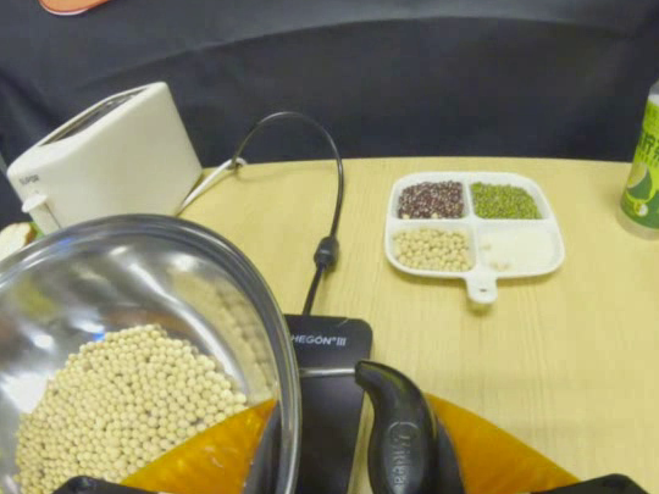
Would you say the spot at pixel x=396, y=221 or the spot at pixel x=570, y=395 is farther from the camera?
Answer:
the spot at pixel x=396, y=221
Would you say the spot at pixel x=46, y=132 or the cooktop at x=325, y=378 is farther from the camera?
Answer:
the spot at pixel x=46, y=132
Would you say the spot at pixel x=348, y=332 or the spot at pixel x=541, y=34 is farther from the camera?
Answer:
the spot at pixel x=541, y=34
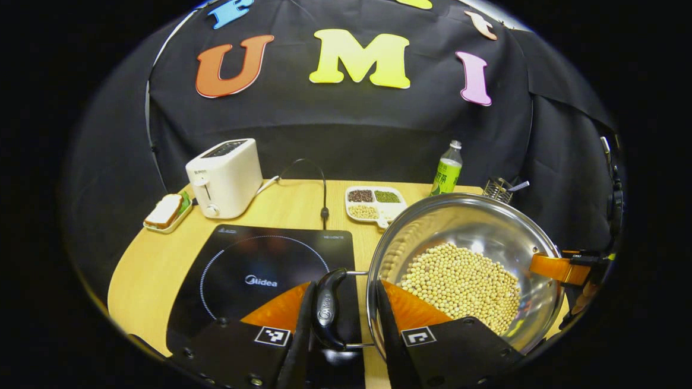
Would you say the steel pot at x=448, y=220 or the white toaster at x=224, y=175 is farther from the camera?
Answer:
the white toaster
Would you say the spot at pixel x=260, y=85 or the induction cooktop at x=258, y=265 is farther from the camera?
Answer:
the spot at pixel x=260, y=85
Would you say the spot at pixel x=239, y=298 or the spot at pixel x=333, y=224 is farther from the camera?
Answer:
the spot at pixel x=333, y=224
